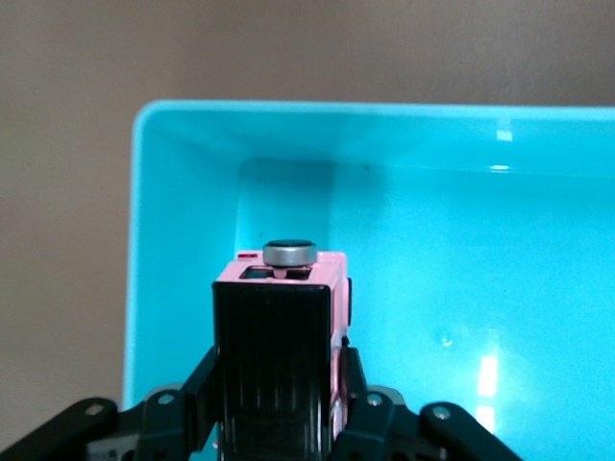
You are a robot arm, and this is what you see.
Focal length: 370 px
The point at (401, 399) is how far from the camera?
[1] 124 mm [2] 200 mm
[1] 124 mm
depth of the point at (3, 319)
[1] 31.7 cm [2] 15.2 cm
[1] 31.7 cm
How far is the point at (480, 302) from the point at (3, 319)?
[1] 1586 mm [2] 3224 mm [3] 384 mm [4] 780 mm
[3] 384 mm
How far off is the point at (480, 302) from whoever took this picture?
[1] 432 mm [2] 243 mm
[2] 243 mm
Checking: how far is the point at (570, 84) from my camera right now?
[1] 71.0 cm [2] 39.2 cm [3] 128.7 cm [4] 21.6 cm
[4] 21.6 cm
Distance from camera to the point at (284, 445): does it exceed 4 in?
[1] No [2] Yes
[2] Yes
